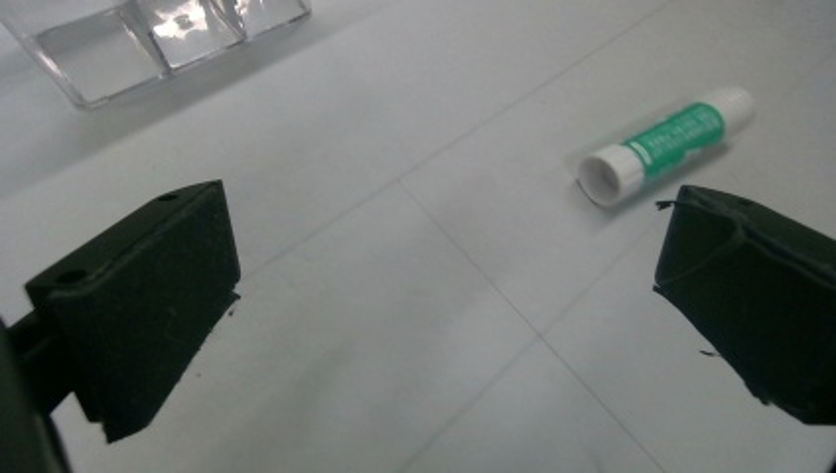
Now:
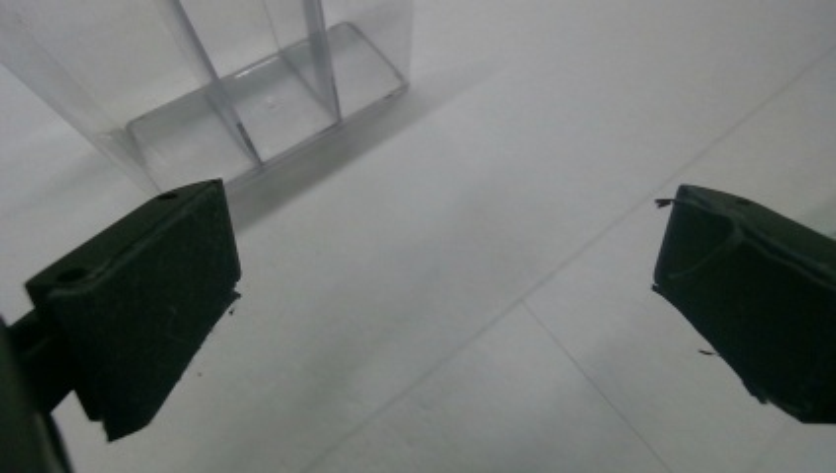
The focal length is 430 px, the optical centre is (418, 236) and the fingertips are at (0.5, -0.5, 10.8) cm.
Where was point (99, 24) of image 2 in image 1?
out of view
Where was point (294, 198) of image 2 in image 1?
[200, 99]
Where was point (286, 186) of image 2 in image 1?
[194, 91]
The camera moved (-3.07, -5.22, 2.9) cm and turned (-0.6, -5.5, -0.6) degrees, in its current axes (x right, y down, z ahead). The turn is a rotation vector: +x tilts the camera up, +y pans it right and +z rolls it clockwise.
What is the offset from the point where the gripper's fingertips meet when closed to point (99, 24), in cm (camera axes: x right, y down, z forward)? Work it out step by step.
Match in image 1: out of view, so can't triangulate
Depth: about 14.3 cm
Right of the camera: about -10.7 cm
Down from the camera: about -7.2 cm
From the fingertips = (right, down, depth) - fingertips = (-10.7, -7.2, 14.3) - (0.5, -0.5, 10.8) = (-11.2, -6.7, 3.5) cm
Would the fingertips close on that exact spot? no
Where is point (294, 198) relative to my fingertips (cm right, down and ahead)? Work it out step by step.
Match in image 1: (200, 99)
Lens distortion: small
Without the rotation = (200, 99) rotated by (0.6, 5.5, 0.6) degrees = (250, 98)
Disparity in y = 98 - 198 = -100 px
Pixels from centre = 98 - 236 = -138 px
Depth = (focal length * move down - pixels from centre * move ahead) / disparity = (430 * (-5.22) - (-138) * 2.9) / (-100) = (-2244.6 - (-400.2)) / (-100) = -1844.4 / (-100) = 18.4 cm
Right of the camera = (x - centre x) * depth / focal length = (294 - 418) * 18.4 / 430 = -5.3 cm
Down from the camera = (y - centre y) * depth / focal length = (198 - 236) * 18.4 / 430 = -1.6 cm
From the fingertips = (right, down, depth) - fingertips = (-5.3, -1.6, 18.4) - (0.5, -0.5, 10.8) = (-5.8, -1.1, 7.6) cm
Would the fingertips close on that exact spot? no
